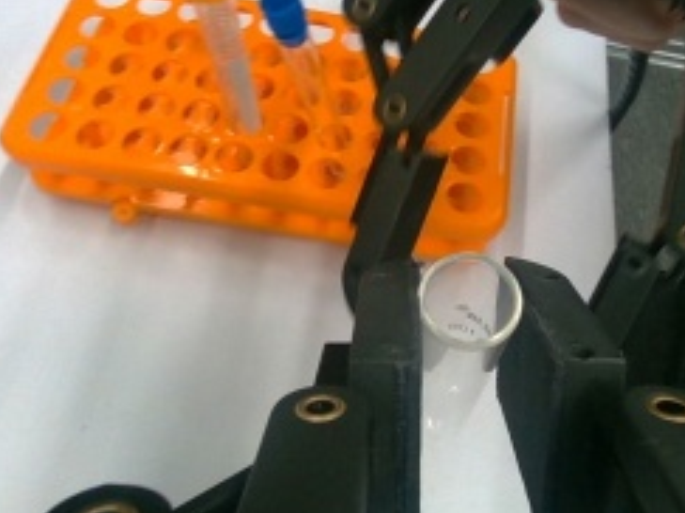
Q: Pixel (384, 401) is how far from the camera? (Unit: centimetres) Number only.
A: 7.8
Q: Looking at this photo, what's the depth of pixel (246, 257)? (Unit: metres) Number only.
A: 0.328
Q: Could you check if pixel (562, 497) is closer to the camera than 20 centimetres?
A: yes
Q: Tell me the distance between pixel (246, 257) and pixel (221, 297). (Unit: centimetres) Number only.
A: 2.5
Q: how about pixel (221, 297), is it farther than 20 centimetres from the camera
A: yes
